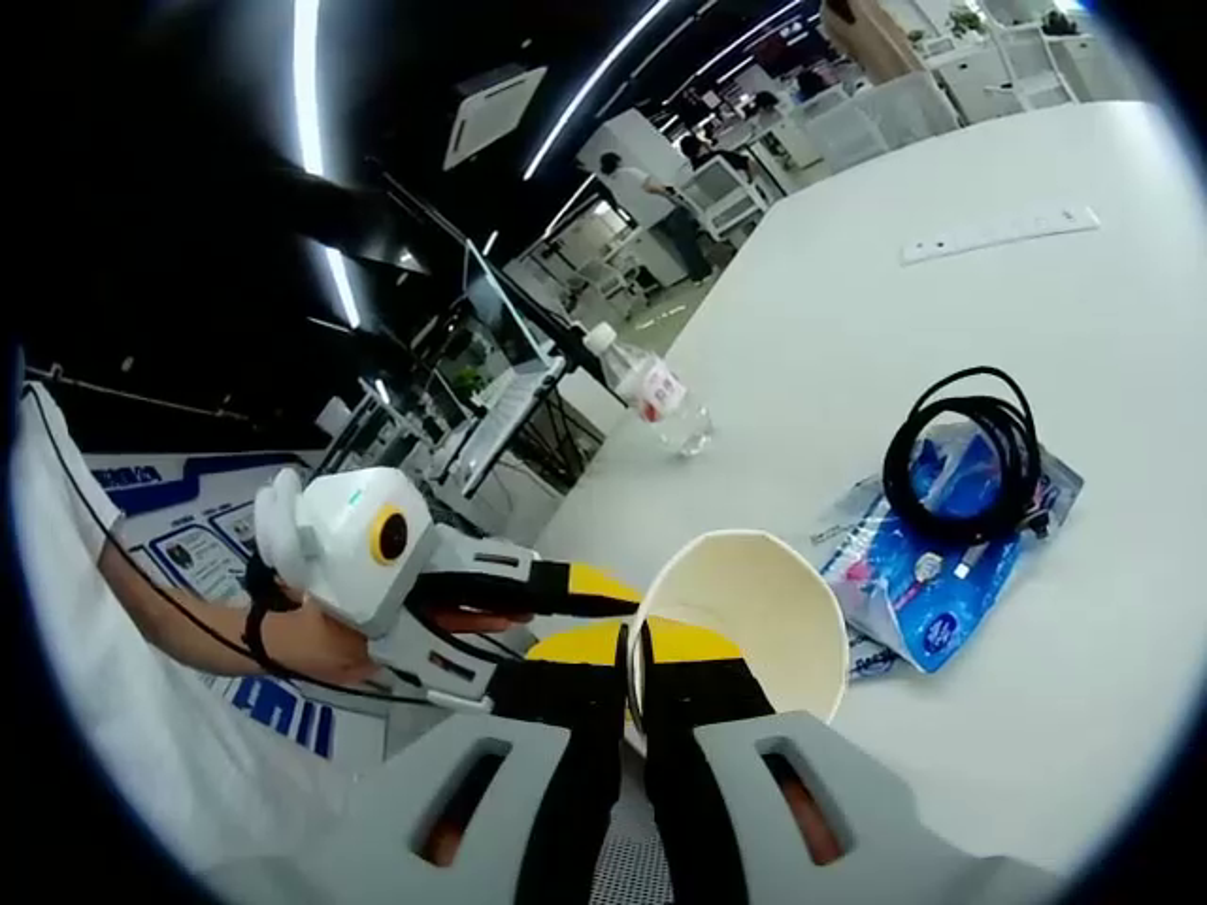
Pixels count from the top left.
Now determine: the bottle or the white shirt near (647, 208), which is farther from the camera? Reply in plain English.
I think the white shirt.
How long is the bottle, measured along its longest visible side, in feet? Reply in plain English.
0.6 ft, roughly.
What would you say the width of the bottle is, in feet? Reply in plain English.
Somewhere near 0.2 ft.
